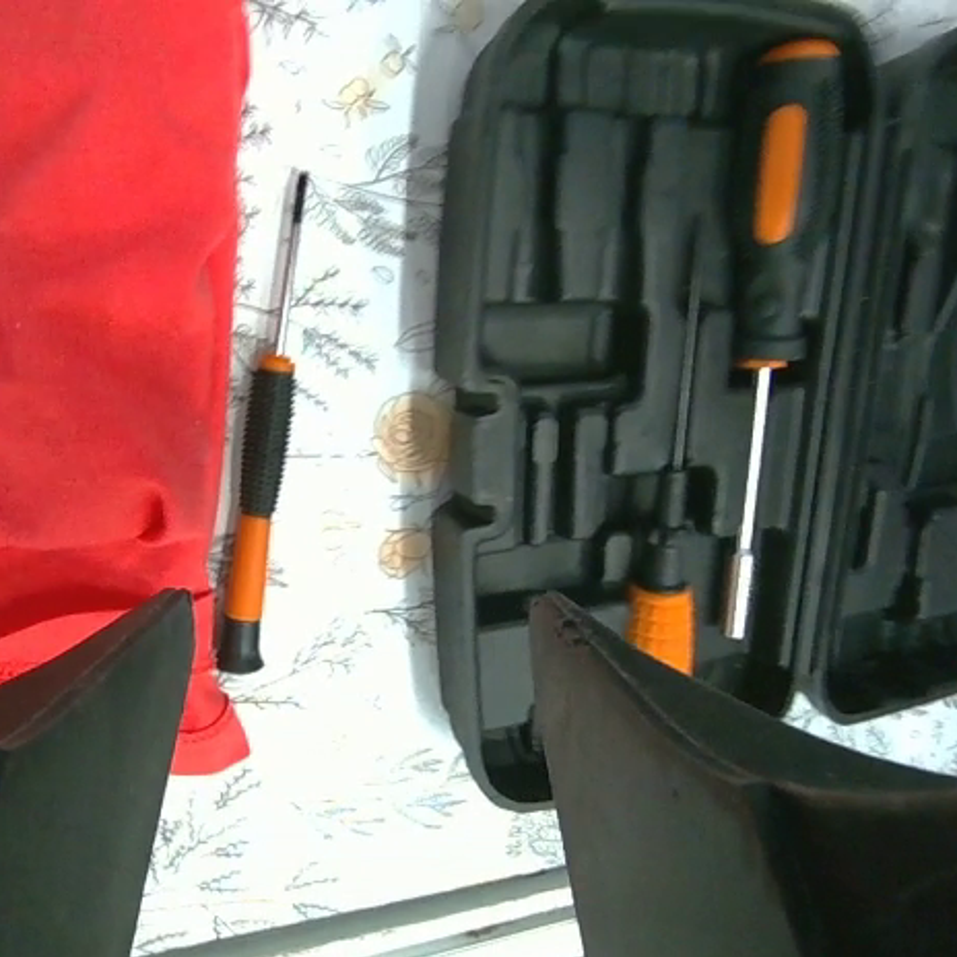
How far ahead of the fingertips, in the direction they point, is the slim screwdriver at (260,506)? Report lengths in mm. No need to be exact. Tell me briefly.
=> Around 67 mm forward.
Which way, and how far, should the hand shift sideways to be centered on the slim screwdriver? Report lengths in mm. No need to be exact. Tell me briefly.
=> It's 30 mm to the left.
